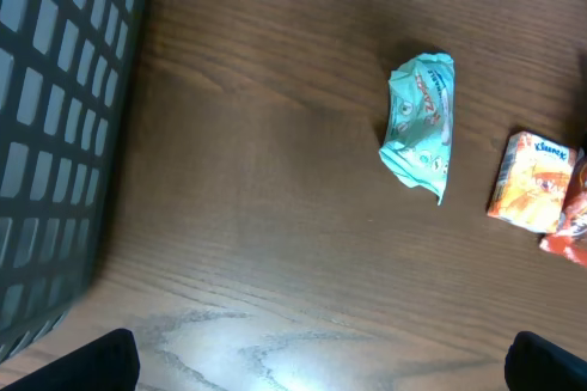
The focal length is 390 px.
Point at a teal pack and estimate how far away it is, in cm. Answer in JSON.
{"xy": [421, 120], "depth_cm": 30.6}
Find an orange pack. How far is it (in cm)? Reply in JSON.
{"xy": [537, 182], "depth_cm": 31.7}
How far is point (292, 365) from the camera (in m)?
0.328
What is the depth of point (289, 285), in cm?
33.1
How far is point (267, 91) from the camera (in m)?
0.335
